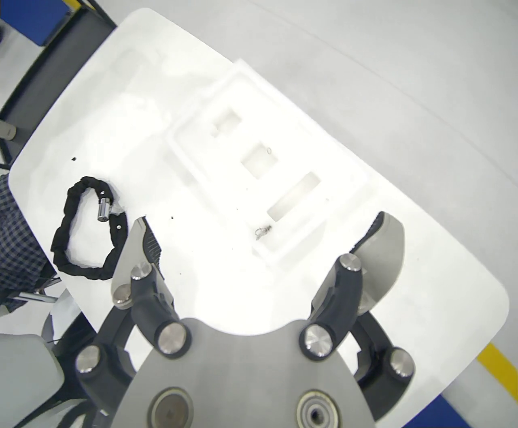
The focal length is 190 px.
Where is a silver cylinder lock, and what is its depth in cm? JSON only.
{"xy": [105, 207], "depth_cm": 36.6}
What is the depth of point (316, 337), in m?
0.06
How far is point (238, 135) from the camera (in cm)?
33.2
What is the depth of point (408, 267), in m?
0.29
